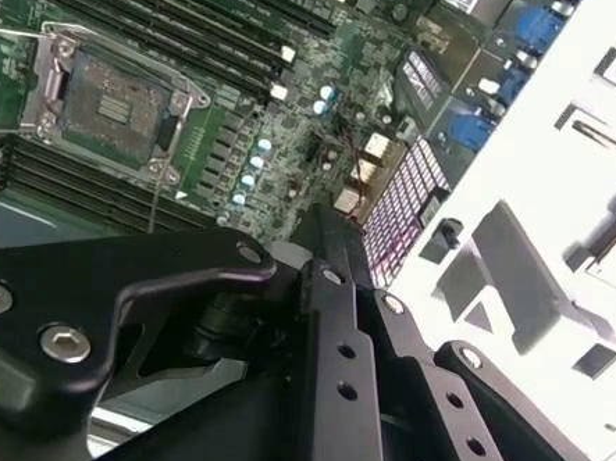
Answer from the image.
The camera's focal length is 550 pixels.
Work out how far point (566,356) is from the camera's viewpoint.
10.5 inches
Work out how far point (302,70) is from the camera's viewpoint.
12.9 inches
Work out how far point (220,313) is from the camera's viewpoint.
4.3 inches
Work out how far point (408,96) is from the camera's viewpoint.
11.2 inches
Work out how far point (36,196) is from the camera's viewpoint.
14.3 inches
Work out how far point (591,393) is from the camera's viewpoint.
18.7 inches
Tell me the distance from the camera to point (308,258).
5.5 inches
